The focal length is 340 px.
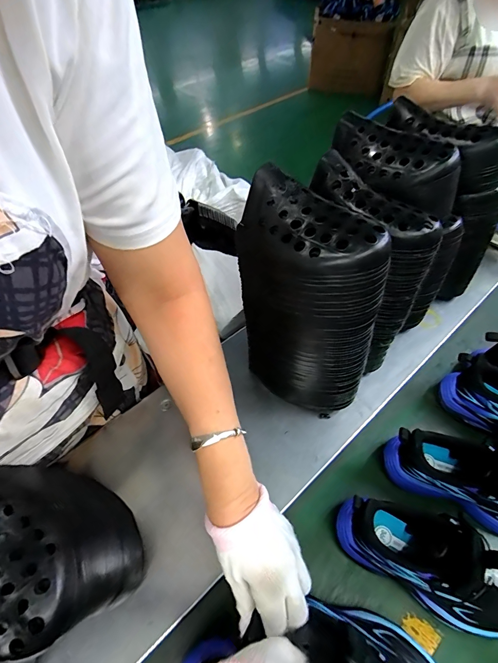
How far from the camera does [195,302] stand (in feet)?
0.97

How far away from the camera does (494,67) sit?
0.80 meters

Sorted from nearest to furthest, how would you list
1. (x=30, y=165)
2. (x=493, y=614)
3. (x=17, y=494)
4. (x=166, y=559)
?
(x=30, y=165) → (x=17, y=494) → (x=493, y=614) → (x=166, y=559)

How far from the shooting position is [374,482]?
1.456 feet

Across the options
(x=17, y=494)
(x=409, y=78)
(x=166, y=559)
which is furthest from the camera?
(x=409, y=78)

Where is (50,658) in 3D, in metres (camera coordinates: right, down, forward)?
(-0.190, 0.314, 0.323)

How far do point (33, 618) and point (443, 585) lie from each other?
1.130ft

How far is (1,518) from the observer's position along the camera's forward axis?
0.25 metres

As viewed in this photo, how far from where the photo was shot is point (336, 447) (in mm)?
442

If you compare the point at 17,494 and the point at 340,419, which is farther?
the point at 340,419

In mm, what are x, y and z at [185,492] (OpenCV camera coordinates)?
(-115, 292, 613)

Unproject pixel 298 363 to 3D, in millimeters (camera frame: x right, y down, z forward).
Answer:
(59, 39, 408)

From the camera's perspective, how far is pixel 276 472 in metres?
0.43

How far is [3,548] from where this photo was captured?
0.780 ft

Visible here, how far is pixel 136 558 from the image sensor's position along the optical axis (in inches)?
13.98

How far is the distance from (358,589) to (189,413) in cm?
29.6

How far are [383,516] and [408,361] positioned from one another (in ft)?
0.78

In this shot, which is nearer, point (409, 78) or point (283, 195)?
point (283, 195)

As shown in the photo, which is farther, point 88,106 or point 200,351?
point 200,351

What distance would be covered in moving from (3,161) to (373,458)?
1.612 ft

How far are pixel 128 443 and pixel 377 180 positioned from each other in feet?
1.65

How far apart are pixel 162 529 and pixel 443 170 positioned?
2.142 ft

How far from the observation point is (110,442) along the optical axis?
0.49 m
